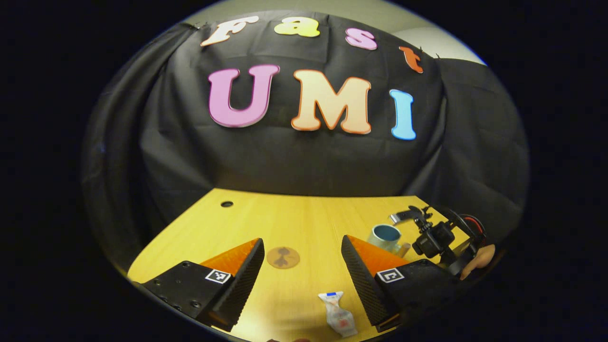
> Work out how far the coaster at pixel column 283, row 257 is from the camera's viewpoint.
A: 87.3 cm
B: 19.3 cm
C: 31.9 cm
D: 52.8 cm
C
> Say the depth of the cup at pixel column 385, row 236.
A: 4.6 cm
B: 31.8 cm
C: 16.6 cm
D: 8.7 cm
B
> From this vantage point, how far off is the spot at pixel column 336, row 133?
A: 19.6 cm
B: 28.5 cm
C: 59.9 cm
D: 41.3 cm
C
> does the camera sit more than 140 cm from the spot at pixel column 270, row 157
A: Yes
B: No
B
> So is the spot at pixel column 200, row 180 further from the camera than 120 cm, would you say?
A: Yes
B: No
B
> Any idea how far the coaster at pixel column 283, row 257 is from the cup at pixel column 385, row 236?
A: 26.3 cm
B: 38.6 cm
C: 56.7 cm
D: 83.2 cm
A
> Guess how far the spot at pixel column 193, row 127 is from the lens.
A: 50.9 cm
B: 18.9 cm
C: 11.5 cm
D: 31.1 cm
A
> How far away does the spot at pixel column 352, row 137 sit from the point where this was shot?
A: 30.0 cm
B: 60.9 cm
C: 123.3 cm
B
